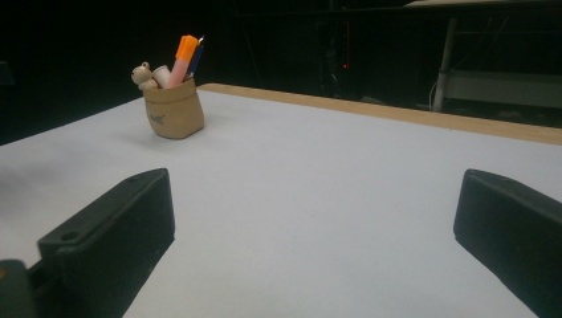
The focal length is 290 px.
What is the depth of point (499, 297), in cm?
17.6
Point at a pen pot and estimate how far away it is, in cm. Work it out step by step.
Pixel: (174, 110)
Edge pixels: (147, 118), (200, 105)
Size in the image = √((200 - 147)² + (118 - 105)²) = 55 px
Physical size ≈ 7.9 cm
Distance = focal length × physical size / size in the image = 290 × 7.9 / 55 = 41.7 cm
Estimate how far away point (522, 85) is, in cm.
135.8
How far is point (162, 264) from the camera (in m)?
0.224
